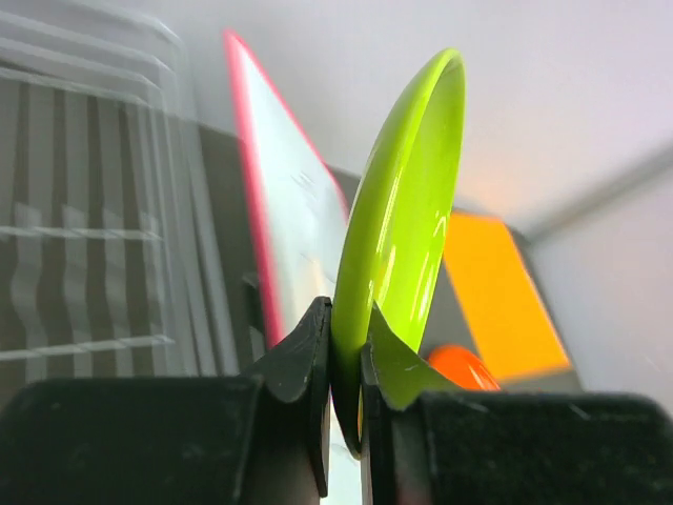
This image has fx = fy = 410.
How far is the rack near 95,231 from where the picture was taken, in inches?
16.1 in
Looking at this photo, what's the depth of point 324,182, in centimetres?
52.9 cm
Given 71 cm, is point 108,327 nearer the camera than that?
Yes
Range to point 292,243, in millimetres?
320 mm
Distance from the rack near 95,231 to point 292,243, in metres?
0.227 m
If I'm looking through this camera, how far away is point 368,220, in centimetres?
9.3 cm
